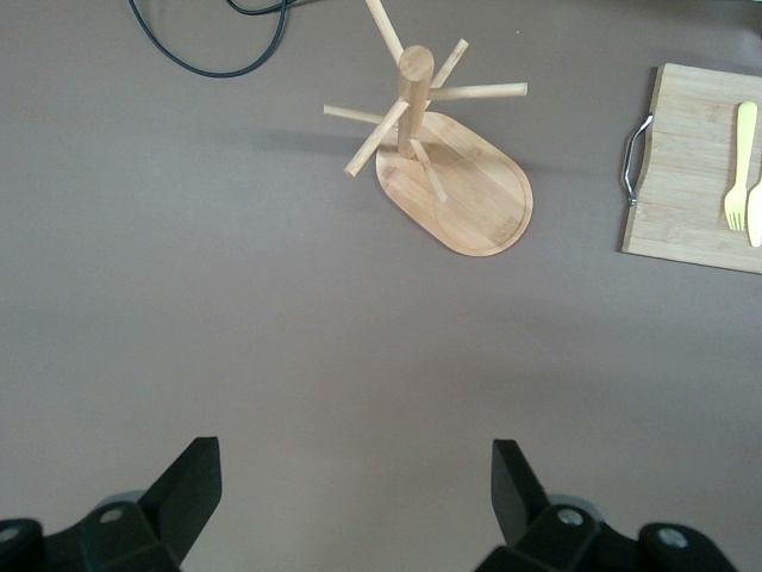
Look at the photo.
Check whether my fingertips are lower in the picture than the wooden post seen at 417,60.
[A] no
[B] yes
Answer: [B] yes
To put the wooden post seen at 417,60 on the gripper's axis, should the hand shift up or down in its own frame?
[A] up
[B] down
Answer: [A] up
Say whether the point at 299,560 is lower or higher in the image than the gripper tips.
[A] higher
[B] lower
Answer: [B] lower
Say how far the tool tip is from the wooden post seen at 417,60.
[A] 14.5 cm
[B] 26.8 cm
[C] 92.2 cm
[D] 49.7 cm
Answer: [B] 26.8 cm
